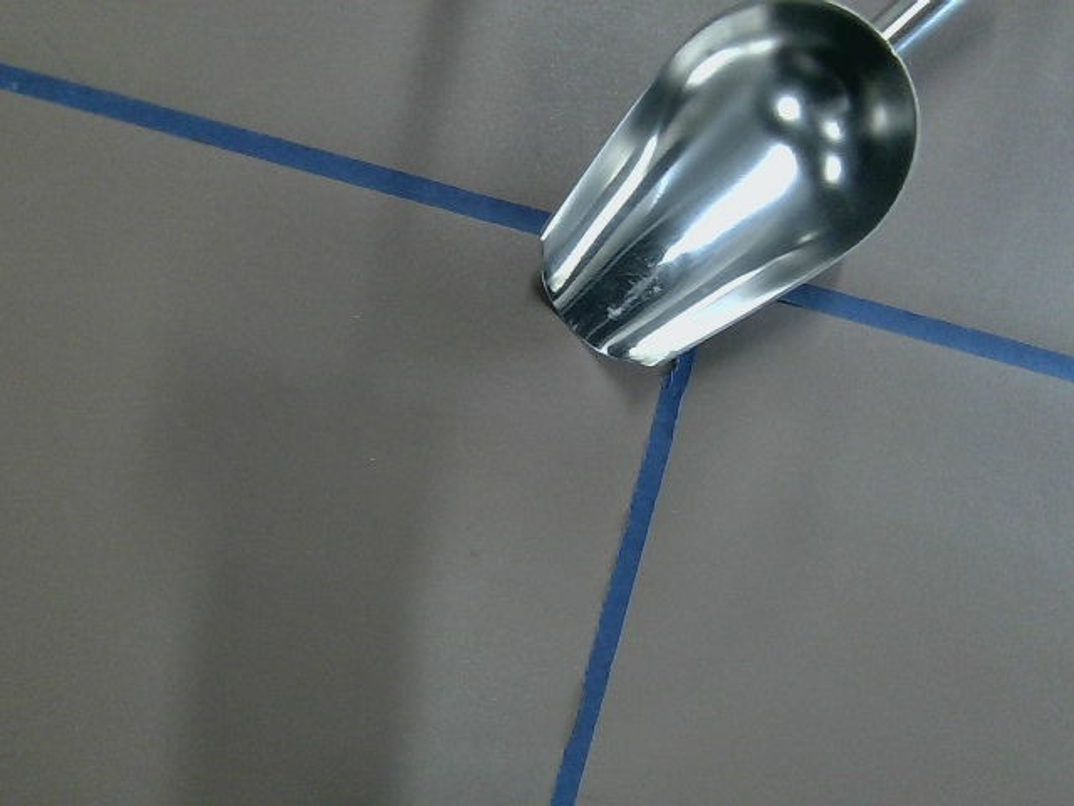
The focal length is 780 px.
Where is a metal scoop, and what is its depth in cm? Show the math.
Pixel: (762, 155)
Opposite edges: (654, 82), (858, 241)
Apparent size = sqrt((858 - 654)^2 + (241 - 82)^2) = 259 px
Real size: about 9.7 cm
Distance from the camera = focal length * real size / apparent size = 780 * 9.7 / 259 = 29.2 cm
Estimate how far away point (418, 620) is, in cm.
32.4
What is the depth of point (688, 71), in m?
0.291
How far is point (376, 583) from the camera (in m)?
0.323
